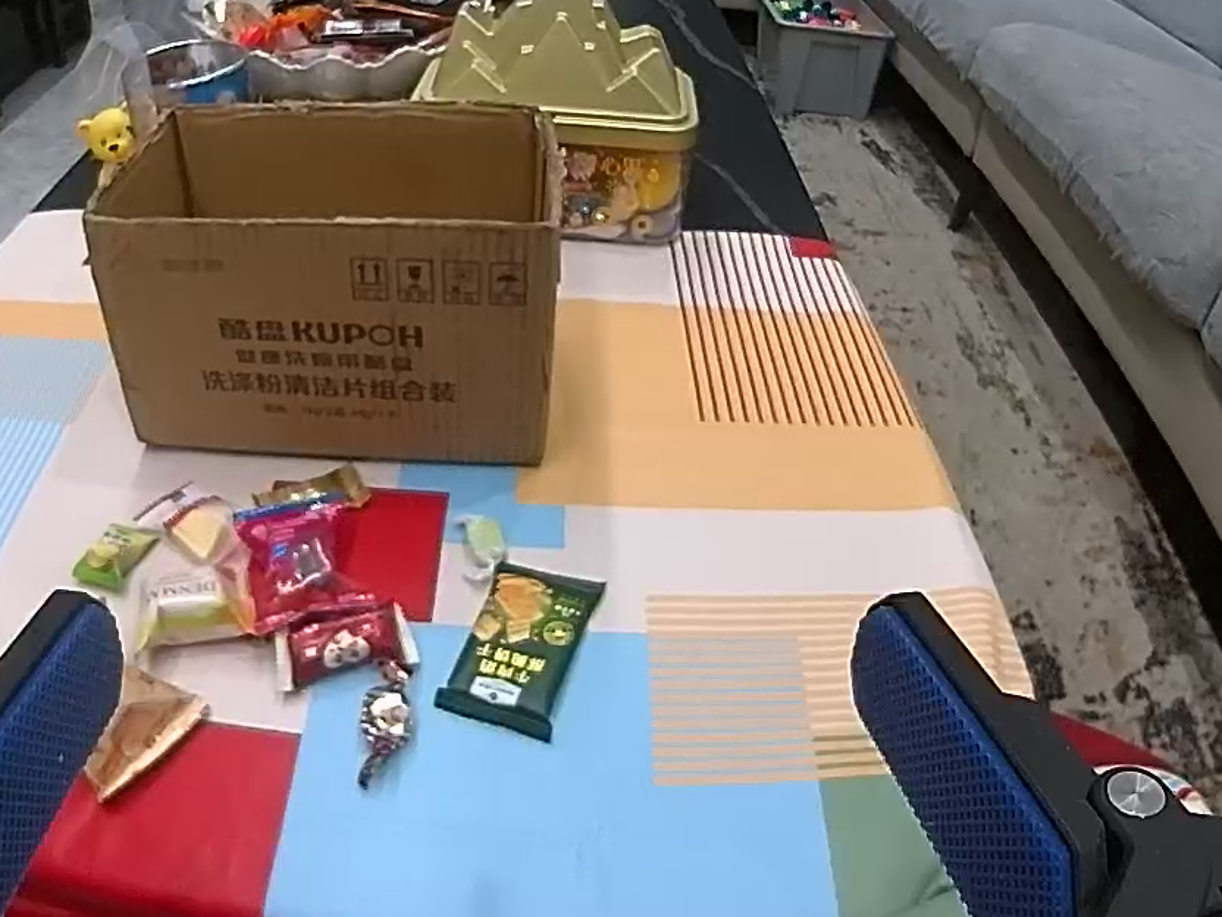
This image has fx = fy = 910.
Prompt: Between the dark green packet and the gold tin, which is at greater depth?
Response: the gold tin

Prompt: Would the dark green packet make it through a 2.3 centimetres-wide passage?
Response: no

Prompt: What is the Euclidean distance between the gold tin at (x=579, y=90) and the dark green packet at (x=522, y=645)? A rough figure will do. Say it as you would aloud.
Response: thirty-nine centimetres

